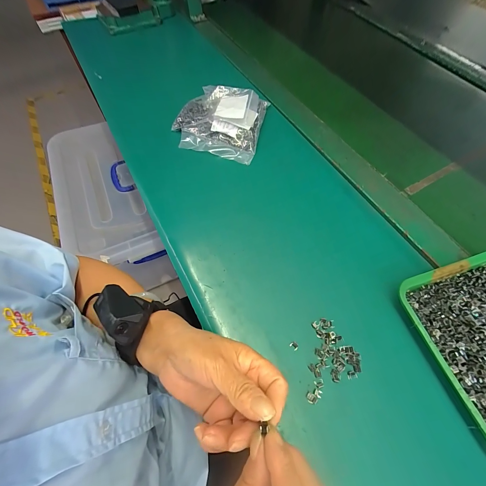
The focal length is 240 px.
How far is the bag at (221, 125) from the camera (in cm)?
44.0
